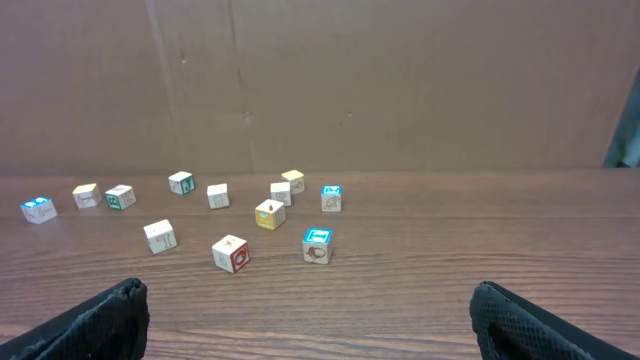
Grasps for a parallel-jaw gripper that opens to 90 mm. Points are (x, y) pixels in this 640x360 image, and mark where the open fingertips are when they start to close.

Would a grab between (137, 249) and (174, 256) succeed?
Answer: No

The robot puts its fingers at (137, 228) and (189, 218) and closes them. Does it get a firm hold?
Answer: No

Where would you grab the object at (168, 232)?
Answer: [[144, 239], [183, 242]]

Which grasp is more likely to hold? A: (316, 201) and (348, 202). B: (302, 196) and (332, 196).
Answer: A

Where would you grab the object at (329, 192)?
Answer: [[317, 204], [346, 205]]

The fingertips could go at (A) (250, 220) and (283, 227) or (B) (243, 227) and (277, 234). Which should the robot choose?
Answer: A

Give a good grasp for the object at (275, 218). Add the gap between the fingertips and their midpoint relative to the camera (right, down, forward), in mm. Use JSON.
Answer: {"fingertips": [[249, 222], [291, 216]], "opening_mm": 61, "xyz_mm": [-67, 60, 475]}

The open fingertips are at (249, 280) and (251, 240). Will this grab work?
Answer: No

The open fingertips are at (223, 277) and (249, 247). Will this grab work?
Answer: Yes

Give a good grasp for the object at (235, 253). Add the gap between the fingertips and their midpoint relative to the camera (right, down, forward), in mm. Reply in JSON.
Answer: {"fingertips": [[200, 274], [257, 245]], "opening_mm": 79, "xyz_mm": [-106, 98, 396]}

